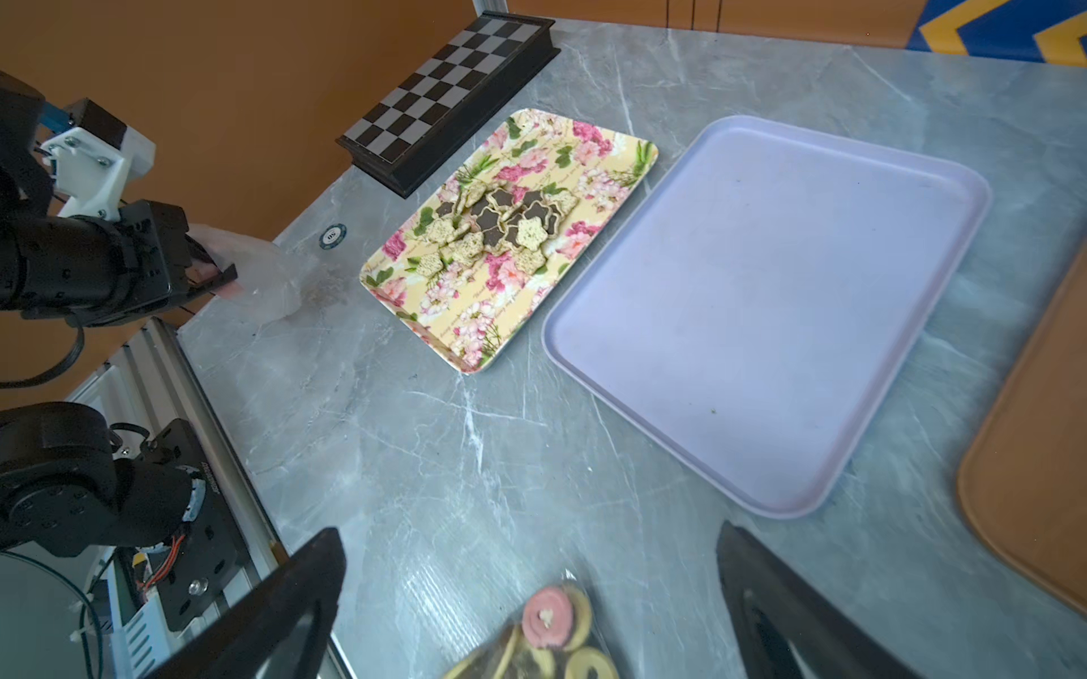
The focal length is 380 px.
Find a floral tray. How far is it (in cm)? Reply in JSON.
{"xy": [466, 295], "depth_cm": 38.6}
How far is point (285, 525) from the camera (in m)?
0.327
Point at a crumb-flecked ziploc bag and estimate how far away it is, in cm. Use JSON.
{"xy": [549, 642], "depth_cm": 21.3}
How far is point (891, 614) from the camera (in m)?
0.203
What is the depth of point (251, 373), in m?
0.426
